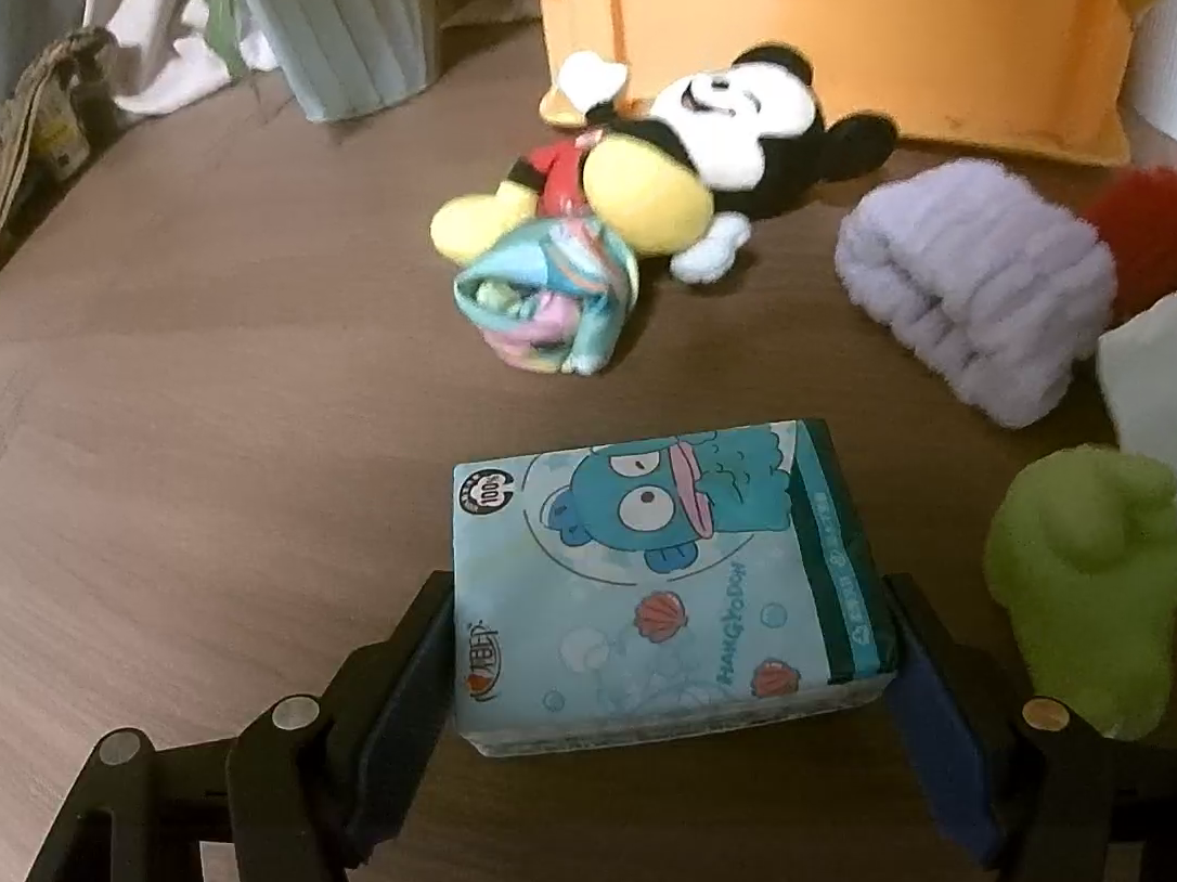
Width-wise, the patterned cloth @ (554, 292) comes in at 5 centimeters.
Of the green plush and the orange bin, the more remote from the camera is the orange bin.
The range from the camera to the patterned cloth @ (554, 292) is 17 centimeters.
